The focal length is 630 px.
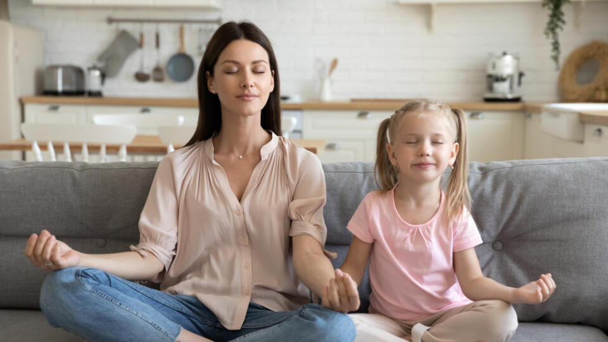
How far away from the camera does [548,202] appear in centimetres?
169

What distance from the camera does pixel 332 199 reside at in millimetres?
1746

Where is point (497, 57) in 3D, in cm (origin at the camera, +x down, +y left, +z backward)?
(-81, -138, -445)

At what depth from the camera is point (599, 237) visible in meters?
1.66

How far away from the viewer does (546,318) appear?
1684mm

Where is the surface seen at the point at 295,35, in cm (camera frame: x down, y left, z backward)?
(-105, 7, -485)

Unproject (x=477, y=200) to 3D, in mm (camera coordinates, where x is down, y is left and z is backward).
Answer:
(81, -476, -1713)

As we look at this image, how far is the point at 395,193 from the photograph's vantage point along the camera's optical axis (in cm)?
164

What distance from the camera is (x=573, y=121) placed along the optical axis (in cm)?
318

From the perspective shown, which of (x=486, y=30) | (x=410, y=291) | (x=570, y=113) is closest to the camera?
(x=410, y=291)

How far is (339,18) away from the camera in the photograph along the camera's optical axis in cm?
480

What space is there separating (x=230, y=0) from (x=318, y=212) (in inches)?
142

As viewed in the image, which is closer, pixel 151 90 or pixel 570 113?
pixel 570 113

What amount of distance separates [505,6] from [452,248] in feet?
11.8

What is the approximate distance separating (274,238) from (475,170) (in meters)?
0.61

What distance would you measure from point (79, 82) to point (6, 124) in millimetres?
636

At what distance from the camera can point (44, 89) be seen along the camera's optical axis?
189 inches

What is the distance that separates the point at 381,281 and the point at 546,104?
2605 millimetres

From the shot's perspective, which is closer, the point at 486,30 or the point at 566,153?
the point at 566,153

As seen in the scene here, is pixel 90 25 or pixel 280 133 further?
pixel 90 25

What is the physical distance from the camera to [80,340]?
1573 millimetres

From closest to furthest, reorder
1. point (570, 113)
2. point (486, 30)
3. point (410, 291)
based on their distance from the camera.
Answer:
point (410, 291)
point (570, 113)
point (486, 30)

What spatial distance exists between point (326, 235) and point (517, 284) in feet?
1.74
